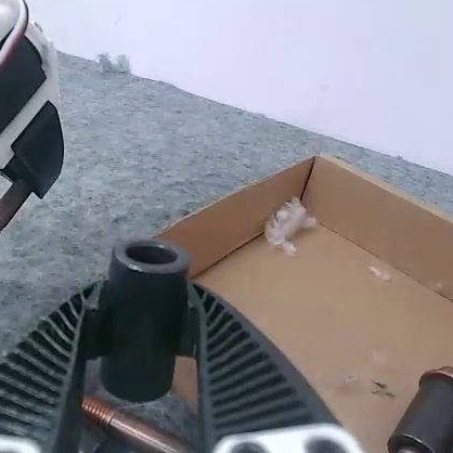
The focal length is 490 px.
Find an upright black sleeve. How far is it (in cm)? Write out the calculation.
Location: (140, 338)
Edges: (130, 401), (155, 241)
Apparent size = sqrt((155 - 130)^2 + (401 - 241)^2) = 162 px
Physical size ≈ 3.9 cm
Depth = focal length * physical size / apparent size = 490 * 3.9 / 162 = 11.8 cm
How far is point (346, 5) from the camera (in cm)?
39.1
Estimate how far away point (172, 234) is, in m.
0.21
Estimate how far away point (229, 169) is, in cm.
35.5
